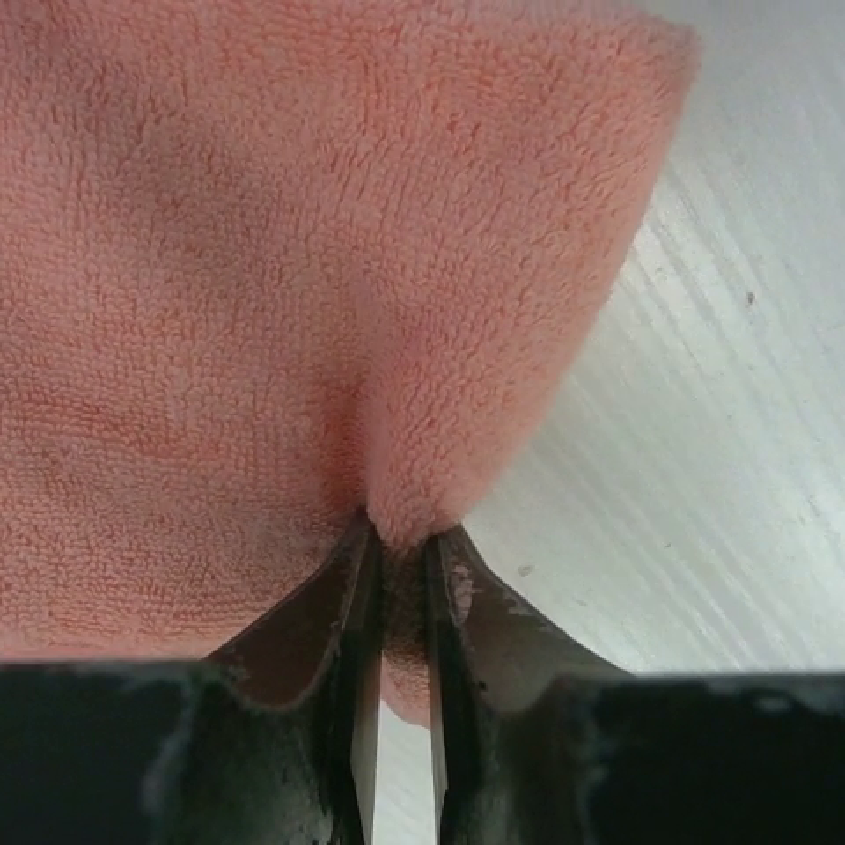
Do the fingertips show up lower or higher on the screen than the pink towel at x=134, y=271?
In the image, the fingertips appear lower than the pink towel at x=134, y=271.
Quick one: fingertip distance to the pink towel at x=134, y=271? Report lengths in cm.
6.7 cm, roughly.
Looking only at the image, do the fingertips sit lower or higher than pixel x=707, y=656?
The fingertips are higher in the image.
